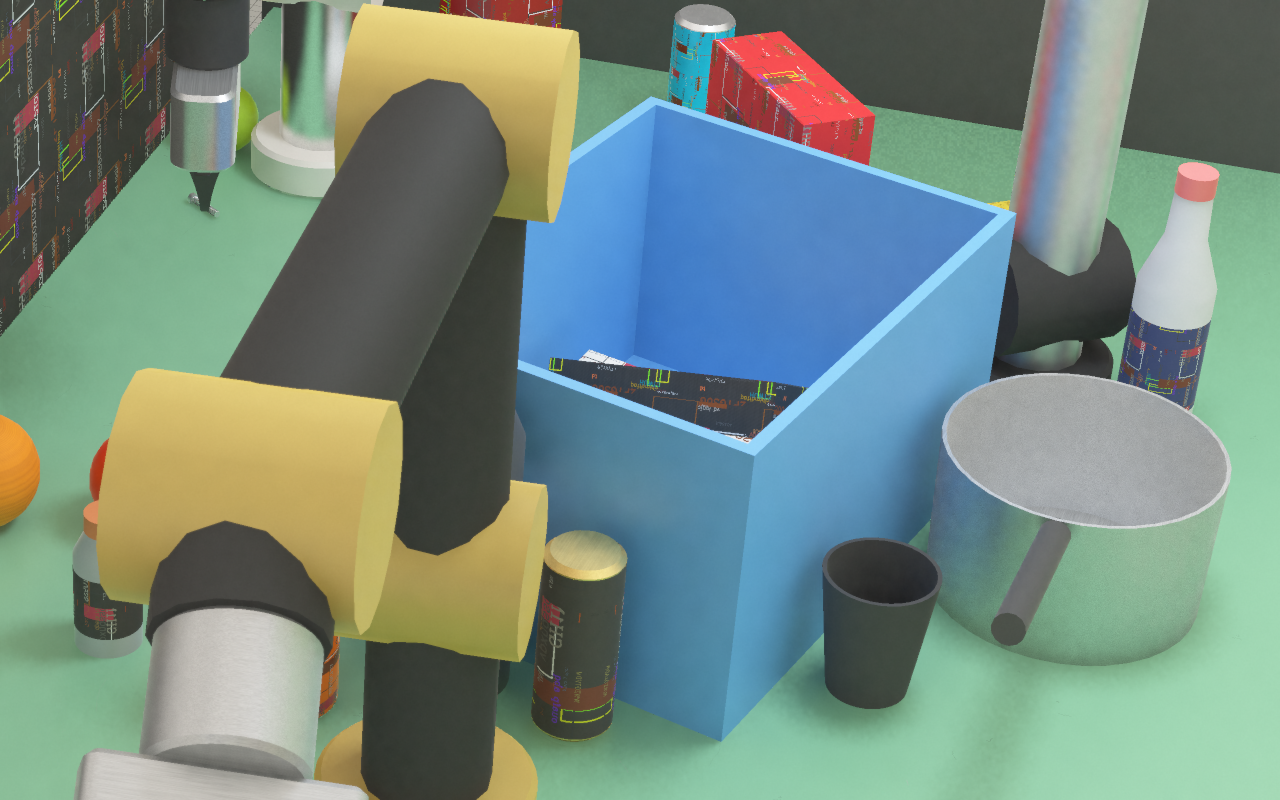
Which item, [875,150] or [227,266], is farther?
[875,150]

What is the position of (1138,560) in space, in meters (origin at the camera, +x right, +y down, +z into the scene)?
(0.333, 0.107, 2.014)

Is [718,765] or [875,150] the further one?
[875,150]

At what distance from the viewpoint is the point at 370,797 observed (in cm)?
182.2

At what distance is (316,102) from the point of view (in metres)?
2.523

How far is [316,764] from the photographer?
1851mm

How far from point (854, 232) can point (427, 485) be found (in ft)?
2.008

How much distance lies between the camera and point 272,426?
129.8cm

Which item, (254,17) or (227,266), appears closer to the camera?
(227,266)

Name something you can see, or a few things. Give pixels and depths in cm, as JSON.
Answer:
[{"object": "cup", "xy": [875, 618], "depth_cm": 194.5}, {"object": "bottle", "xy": [1175, 296], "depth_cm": 222.1}]

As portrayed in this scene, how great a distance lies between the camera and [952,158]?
8.889 ft

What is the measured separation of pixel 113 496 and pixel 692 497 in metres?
0.643

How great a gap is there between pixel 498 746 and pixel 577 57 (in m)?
0.476

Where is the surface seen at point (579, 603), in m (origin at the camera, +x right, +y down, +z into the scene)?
(-0.038, 0.127, 1.879)

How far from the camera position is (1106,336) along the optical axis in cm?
234.0

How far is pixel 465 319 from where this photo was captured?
163.2 cm

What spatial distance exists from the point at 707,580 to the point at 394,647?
0.778 ft

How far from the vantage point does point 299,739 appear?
125.7 centimetres
